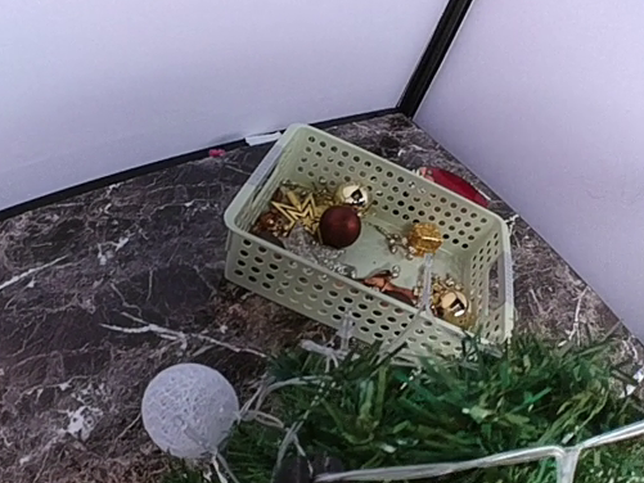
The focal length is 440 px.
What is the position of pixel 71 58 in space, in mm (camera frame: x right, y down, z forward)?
(-246, -182, 362)

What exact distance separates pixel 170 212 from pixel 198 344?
0.167m

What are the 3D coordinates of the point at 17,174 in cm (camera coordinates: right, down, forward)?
(-33.4, -7.5, 40.1)

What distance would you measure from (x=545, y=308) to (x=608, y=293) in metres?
0.235

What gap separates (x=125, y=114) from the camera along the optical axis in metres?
0.460

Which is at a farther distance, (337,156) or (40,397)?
(337,156)

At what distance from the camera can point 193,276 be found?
0.428 meters

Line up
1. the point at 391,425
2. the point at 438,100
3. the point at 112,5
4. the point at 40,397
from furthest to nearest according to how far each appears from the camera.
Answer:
the point at 438,100
the point at 112,5
the point at 40,397
the point at 391,425

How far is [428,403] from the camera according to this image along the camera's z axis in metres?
0.118

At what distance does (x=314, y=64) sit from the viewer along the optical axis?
62.1 cm

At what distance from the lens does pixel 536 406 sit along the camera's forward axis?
103 mm

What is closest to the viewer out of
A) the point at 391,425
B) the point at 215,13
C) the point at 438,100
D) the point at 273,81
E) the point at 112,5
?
the point at 391,425

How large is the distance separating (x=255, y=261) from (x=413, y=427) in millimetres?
301

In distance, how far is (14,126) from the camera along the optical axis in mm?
363

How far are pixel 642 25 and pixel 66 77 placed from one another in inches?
31.10

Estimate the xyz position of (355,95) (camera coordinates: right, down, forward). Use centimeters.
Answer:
(6.0, -25.6, 74.7)

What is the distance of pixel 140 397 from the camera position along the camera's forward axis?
1.079 ft

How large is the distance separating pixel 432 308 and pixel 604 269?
0.442 meters

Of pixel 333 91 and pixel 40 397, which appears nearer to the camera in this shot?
pixel 40 397

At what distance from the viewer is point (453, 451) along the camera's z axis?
104 mm

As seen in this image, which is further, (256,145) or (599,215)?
(599,215)

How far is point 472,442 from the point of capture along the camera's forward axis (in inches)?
4.05

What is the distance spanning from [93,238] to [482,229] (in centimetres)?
45.4
